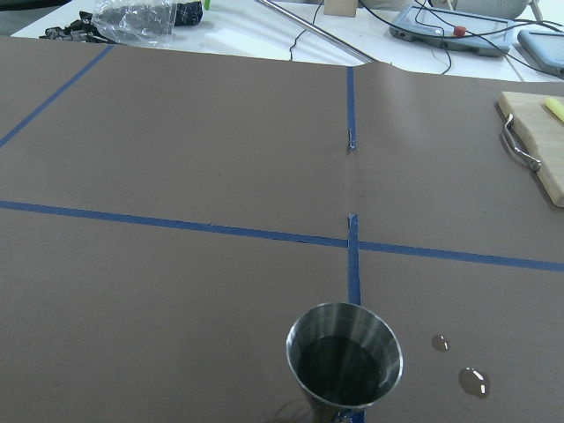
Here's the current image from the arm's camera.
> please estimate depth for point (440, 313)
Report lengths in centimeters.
Around 32.3 cm
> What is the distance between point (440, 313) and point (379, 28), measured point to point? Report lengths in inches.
Around 39.0 in
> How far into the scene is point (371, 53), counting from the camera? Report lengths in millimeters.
Around 982 mm
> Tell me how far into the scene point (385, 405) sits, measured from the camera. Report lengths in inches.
Around 10.5 in
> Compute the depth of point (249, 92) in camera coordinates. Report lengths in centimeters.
Around 58.6 cm
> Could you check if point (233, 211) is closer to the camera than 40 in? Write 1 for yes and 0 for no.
1
